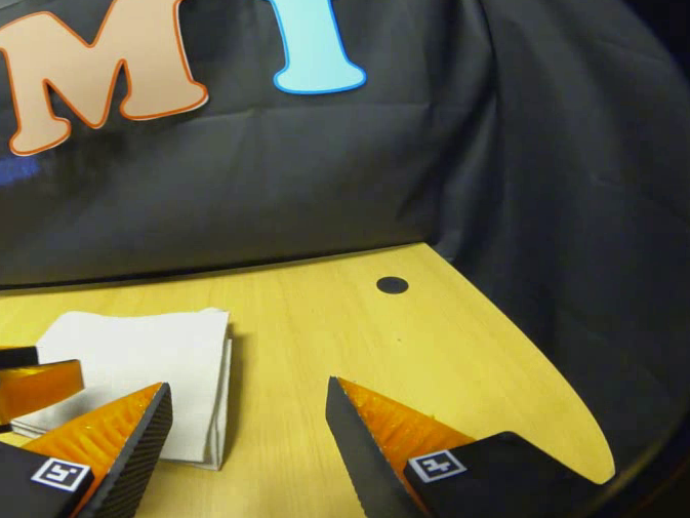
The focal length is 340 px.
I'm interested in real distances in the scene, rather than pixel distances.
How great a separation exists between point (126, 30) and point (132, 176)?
0.290 metres

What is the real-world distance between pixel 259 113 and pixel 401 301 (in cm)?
41.4

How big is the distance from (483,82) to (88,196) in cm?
81.8

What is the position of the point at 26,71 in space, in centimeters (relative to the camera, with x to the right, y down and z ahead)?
(-47.2, -35.7, 25.1)

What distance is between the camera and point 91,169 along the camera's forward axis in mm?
391

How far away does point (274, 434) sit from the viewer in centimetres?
30.3

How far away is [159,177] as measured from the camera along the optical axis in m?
0.442

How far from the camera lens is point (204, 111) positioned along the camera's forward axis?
425mm

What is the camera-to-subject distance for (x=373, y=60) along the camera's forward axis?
48.1 cm

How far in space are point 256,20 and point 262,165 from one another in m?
0.288

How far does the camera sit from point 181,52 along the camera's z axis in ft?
1.207

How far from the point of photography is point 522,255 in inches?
28.30

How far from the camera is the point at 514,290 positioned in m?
0.759

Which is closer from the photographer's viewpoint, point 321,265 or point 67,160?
point 67,160

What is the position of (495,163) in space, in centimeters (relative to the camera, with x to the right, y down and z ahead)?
(35.6, -22.9, 66.5)

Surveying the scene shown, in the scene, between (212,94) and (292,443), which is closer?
(292,443)

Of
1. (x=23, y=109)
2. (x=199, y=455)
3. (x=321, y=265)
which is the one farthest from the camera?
(x=321, y=265)

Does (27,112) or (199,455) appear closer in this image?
(199,455)

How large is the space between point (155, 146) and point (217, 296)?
0.311m

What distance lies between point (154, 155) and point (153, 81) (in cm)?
13.8

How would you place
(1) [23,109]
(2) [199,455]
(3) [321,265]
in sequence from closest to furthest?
1. (2) [199,455]
2. (1) [23,109]
3. (3) [321,265]

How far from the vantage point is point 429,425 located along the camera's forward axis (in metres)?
0.115

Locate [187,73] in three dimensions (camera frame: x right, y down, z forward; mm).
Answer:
(-216, -325, 386)
